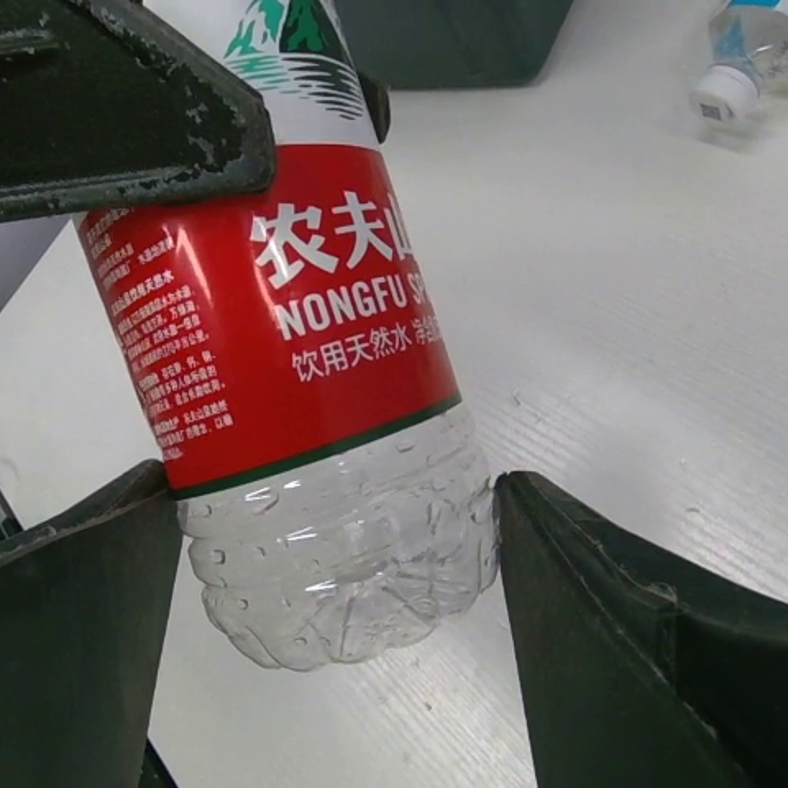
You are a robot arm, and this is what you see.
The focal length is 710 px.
To find the white cap @ (728, 91) in the image after spotting the bottle @ (263, 286), should I look right or left? right
If something is placed just right of the white cap @ (728, 91) in the picture, is it on the side of the white cap @ (728, 91) that faces the bottle @ (263, 286)? no
Using screen coordinates where y increases downward, is the dy needed to move a cursor from the bottle @ (263, 286) to the white cap @ (728, 91) negative or positive? negative
Suppose the image is a map with north at the bottom. Is the bottle @ (263, 286) north of the white cap @ (728, 91)? yes
